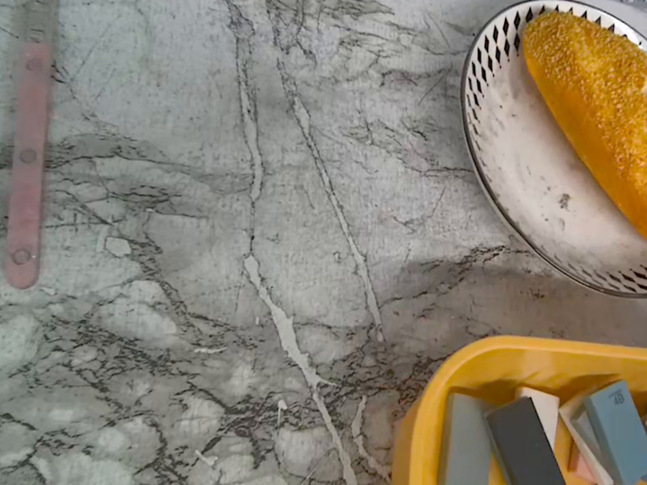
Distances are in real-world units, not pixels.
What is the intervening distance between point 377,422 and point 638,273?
184 millimetres

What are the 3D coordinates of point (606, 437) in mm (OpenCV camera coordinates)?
(142, 92, 265)

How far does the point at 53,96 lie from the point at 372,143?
0.161 metres

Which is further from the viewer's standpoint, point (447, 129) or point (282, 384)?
point (447, 129)

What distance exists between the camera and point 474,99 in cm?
33.7

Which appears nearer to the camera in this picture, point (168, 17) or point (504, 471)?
point (504, 471)

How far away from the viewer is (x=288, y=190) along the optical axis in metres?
0.318

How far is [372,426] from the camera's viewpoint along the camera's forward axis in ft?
0.941

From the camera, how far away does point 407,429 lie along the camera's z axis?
25.1 cm

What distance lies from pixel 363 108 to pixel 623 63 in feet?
0.511

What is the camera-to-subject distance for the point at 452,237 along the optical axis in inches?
12.96

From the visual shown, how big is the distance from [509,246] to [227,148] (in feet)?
0.562

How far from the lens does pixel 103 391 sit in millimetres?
271

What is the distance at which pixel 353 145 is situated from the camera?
0.334 metres

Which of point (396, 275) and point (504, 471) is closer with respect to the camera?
point (504, 471)

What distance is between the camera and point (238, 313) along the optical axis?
0.292 metres

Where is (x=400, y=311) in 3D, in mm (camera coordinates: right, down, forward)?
(44, 35, 308)
